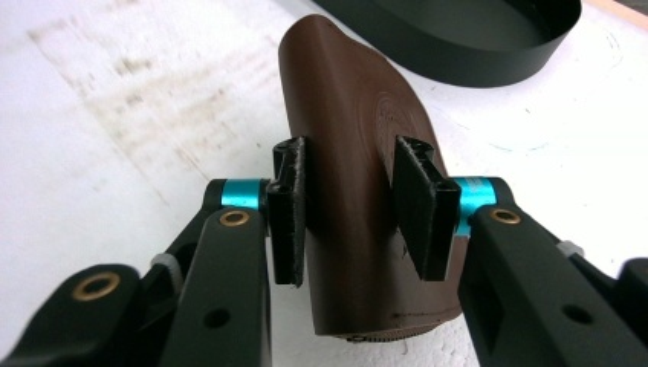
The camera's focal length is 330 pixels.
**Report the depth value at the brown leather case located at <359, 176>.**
Around 10.4 centimeters

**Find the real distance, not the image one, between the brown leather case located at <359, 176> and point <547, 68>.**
Around 21.4 centimeters

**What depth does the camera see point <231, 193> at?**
Around 8.6 centimeters

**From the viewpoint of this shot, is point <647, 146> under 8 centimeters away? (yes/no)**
No

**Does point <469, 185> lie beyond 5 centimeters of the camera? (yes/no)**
Yes

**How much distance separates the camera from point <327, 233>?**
Around 10.0 centimeters

